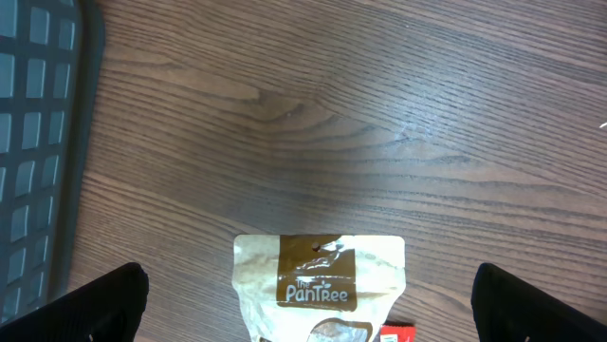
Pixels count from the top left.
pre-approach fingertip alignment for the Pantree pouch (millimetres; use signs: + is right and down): (+13, +135)
